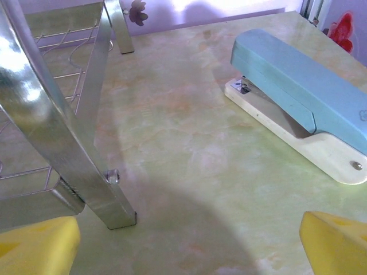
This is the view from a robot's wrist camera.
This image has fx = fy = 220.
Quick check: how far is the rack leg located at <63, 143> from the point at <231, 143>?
0.144 m

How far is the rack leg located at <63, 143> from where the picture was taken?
0.096 m

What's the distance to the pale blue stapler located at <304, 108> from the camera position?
0.164 m

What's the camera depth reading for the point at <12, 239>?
0.072 m

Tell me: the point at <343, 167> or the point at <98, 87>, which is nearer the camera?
The point at <343, 167>

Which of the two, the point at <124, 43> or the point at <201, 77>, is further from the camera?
The point at <124, 43>

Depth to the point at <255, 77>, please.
0.194 m

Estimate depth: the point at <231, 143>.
0.203 m

